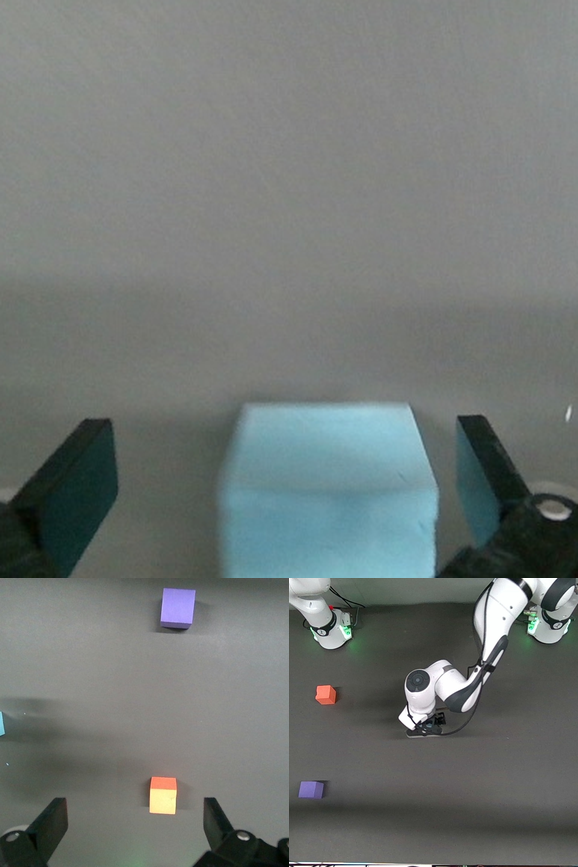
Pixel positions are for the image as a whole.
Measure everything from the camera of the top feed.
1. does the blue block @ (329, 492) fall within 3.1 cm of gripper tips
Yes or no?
yes
